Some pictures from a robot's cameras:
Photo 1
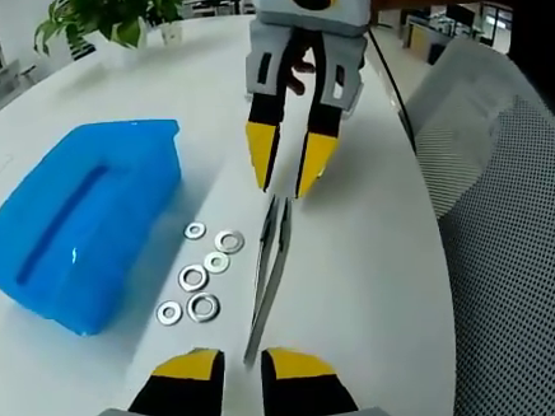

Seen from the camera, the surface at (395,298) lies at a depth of 152 mm.
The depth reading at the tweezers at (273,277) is 160 mm.
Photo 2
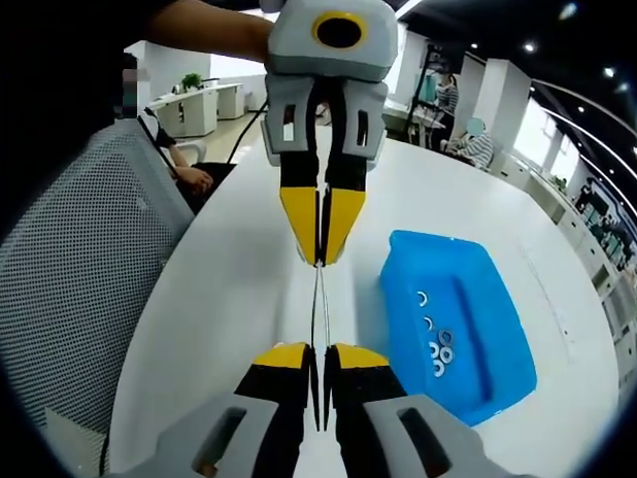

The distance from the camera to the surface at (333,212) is 124 mm.
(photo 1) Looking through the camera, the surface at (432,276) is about 163 mm away.
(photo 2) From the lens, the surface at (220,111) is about 3232 mm away.
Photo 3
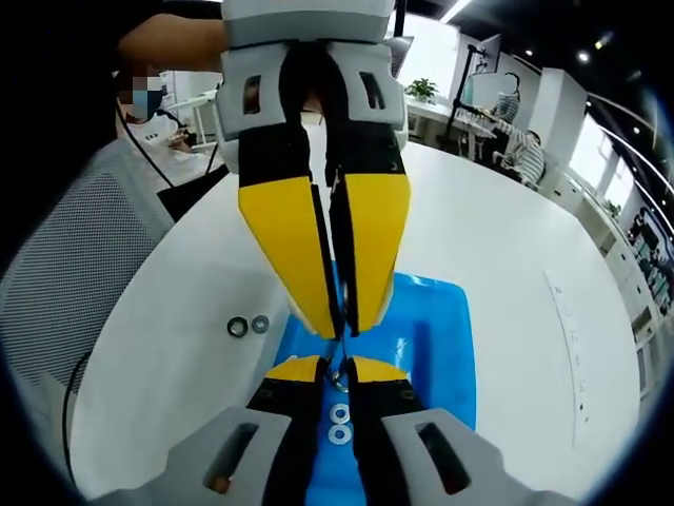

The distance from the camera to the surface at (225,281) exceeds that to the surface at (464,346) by 72 mm.
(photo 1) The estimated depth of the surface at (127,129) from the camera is 198 mm.
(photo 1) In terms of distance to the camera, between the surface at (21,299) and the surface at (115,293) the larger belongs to the surface at (115,293).
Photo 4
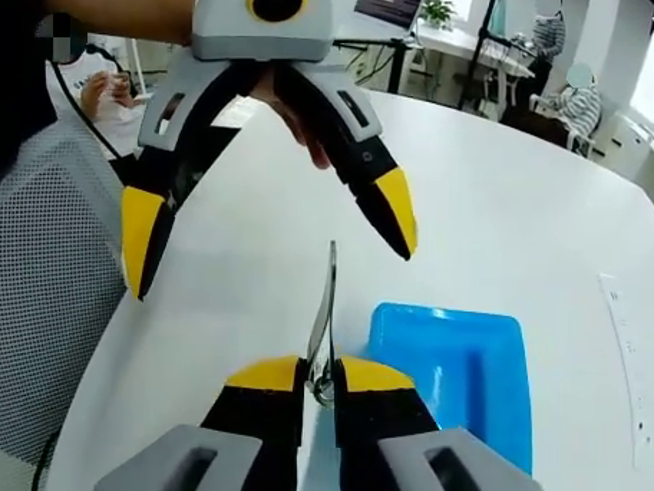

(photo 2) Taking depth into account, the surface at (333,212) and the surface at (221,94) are 4256 mm apart.
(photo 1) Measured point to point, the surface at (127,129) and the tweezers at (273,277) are 171 mm apart.
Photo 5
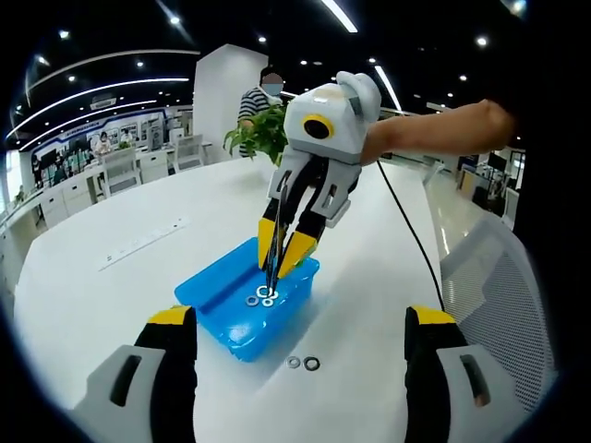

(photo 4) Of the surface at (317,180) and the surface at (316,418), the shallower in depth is the surface at (316,418).
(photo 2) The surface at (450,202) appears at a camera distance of 372 mm.
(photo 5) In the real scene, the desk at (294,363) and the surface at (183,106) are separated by 6031 mm, point to point.
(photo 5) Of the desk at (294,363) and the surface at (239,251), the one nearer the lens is the desk at (294,363).
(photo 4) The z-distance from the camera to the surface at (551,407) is 197 mm.
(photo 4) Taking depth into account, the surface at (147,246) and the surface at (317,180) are 273 mm apart.
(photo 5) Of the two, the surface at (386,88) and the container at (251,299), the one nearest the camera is the container at (251,299).
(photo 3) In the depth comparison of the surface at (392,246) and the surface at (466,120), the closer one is the surface at (392,246).
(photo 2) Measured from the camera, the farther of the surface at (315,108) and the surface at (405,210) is the surface at (405,210).
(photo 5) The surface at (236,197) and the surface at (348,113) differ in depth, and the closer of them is the surface at (348,113).
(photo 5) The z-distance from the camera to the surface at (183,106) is 4001 mm.
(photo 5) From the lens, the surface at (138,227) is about 397 mm away.
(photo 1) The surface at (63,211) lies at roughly 185 mm from the camera.
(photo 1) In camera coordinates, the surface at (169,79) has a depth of 422 mm.
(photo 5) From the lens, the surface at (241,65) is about 2415 mm away.
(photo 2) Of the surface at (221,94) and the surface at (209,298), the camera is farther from the surface at (221,94).
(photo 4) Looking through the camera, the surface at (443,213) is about 358 mm away.
